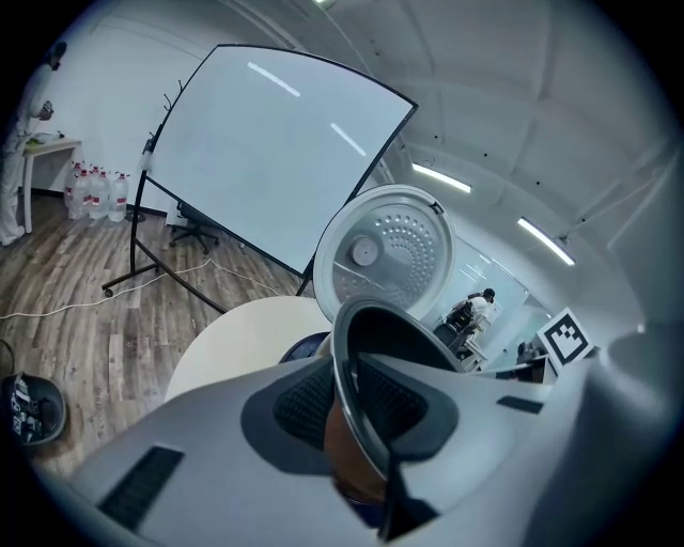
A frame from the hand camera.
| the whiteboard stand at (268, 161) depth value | 51.2 centimetres |
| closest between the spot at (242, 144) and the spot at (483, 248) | the spot at (242, 144) |
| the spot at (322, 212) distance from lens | 59.0 centimetres |
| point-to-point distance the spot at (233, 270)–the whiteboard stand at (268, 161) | 157.2 centimetres |
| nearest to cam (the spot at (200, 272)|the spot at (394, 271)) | the spot at (394, 271) |
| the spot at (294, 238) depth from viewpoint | 62.5 centimetres |
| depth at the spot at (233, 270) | 167.2 centimetres |
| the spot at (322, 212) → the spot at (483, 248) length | 400.7 centimetres |
